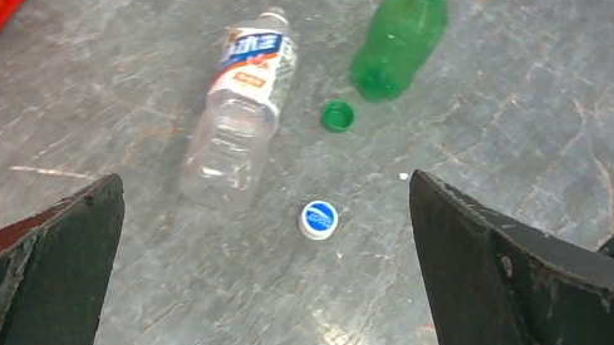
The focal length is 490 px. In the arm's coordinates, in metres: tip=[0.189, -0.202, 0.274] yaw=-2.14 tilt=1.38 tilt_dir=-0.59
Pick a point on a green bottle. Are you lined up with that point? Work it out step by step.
Green bottle: at (408, 23)
Spot straight below the gripper: (230, 316)
Error right in the picture ≈ 0.129 m
Error up in the picture ≈ 0.203 m
Picture right, in the arm's axes = (cos(yaw), sin(yaw)) = (cos(-2.14), sin(-2.14)) = (-0.539, -0.842)
Picture up, in the arm's axes = (-sin(yaw), cos(yaw)) = (0.842, -0.539)
Move = error right × picture right + error up × picture up = 0.129 × (-0.539, -0.842) + 0.203 × (0.842, -0.539) = (0.101, -0.218) m
Target = tip + move = (0.189, -0.202) + (0.101, -0.218) = (0.290, -0.420) m
Length of the move = √(0.101² + (-0.218)²) = 0.240 m
Lined up (within 0.02 m)? 0.240 ≥ 0.02, so no
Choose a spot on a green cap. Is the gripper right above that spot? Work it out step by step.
Green cap: at (338, 113)
Spot straight below the gripper: (230, 316)
Error right in the picture ≈ 0.097 m
Error up in the picture ≈ 0.183 m
Picture right, in the arm's axes = (cos(yaw), sin(yaw)) = (cos(-2.14), sin(-2.14)) = (-0.539, -0.842)
Picture up, in the arm's axes = (-sin(yaw), cos(yaw)) = (0.842, -0.539)
Move = error right × picture right + error up × picture up = 0.097 × (-0.539, -0.842) + 0.183 × (0.842, -0.539) = (0.102, -0.180) m
Target = tip + move = (0.189, -0.202) + (0.102, -0.180) = (0.291, -0.382) m
Length of the move = √(0.102² + (-0.180)²) = 0.207 m
Lined up (within 0.02 m)? 0.207 ≥ 0.02, so no
